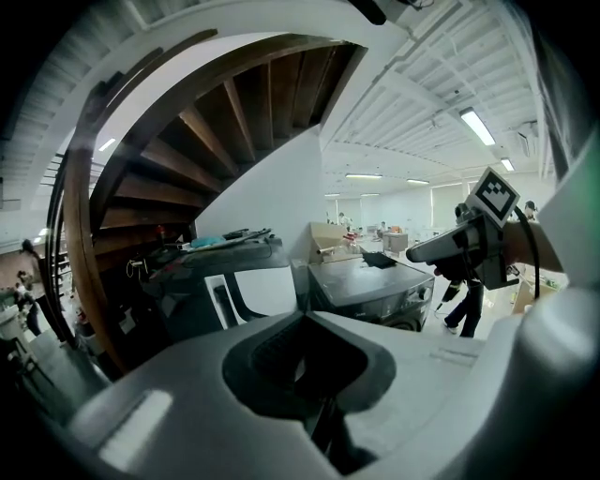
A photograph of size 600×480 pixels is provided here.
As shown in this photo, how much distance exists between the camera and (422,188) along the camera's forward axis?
450.6 centimetres

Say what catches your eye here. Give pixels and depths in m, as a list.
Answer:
- wooden staircase (187, 141): 0.643 m

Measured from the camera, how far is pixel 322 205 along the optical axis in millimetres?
1917

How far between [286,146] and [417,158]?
11.486ft

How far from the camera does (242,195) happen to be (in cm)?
161.4

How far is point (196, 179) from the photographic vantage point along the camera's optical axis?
0.97 metres

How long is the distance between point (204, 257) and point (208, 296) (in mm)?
161

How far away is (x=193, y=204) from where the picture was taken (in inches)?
49.54

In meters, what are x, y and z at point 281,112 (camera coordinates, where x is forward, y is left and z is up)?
(1.076, 0.199, 1.250)

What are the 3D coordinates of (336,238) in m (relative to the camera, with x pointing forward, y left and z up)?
(1.808, -0.440, 0.045)

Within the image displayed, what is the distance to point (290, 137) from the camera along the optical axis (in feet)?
5.10

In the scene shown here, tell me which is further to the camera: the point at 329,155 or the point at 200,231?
the point at 329,155

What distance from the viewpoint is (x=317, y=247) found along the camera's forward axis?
149.0 centimetres

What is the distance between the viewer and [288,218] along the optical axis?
1.81m

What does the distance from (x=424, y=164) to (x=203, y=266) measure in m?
5.17

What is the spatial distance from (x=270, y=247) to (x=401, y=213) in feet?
21.57

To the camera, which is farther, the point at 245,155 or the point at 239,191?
the point at 239,191
